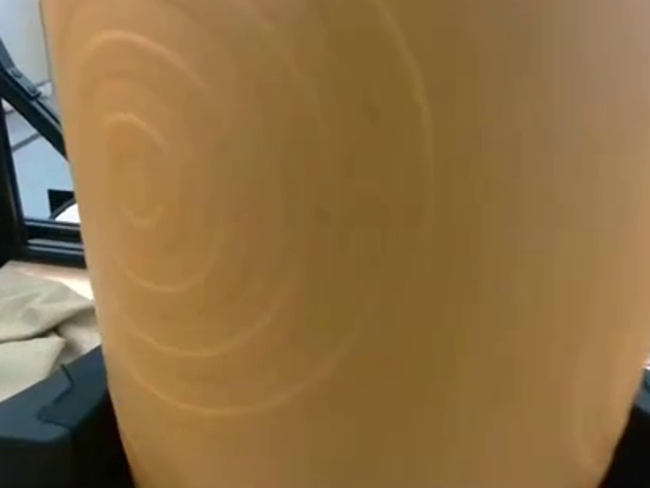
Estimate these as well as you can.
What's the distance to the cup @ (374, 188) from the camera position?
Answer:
~4.4cm
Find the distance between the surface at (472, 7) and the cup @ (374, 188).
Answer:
~1.6cm
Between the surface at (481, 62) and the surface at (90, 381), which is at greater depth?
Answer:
The surface at (90, 381)
